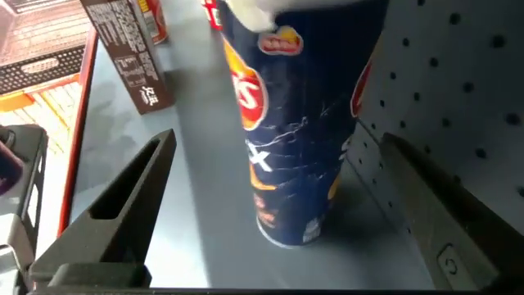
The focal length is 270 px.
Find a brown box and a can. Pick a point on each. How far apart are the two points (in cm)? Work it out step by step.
Brown box: pixel (115, 15), depth ≈ 27.6 cm
Can: pixel (300, 64), depth ≈ 10.3 cm
Difference across the image ≈ 19.1 cm
Depth difference = 27.6 - 10.3 = 17.3 cm
Total distance = sqrt(difference across the image^2 + depth difference^2) = sqrt(19.1^2 + 17.3^2) = 25.8 cm
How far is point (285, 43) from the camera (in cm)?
9.7
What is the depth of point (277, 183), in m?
0.166
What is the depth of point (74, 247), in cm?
6.8
